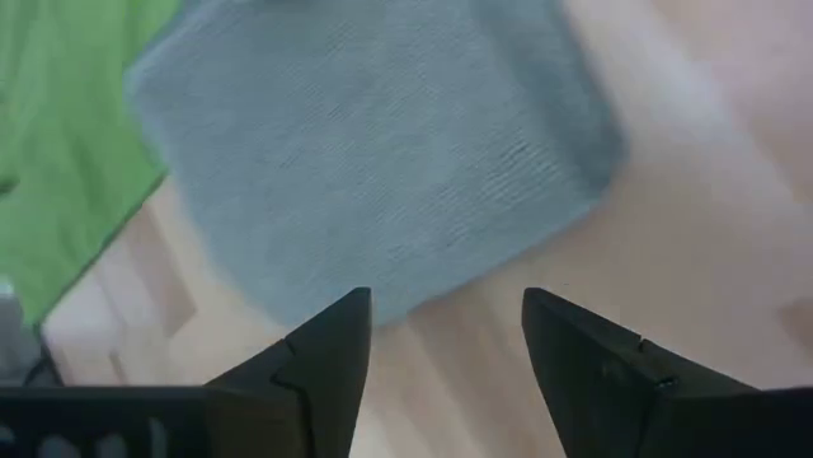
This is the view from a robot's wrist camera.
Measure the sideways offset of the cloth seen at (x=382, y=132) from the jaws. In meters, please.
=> 0.021 m left
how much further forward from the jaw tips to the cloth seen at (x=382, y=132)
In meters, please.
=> Approx. 0.070 m
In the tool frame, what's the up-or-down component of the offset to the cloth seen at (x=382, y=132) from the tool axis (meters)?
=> 0.034 m up
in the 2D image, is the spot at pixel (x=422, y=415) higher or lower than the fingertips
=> Lower
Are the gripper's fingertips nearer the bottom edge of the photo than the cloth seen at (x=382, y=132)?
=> Yes
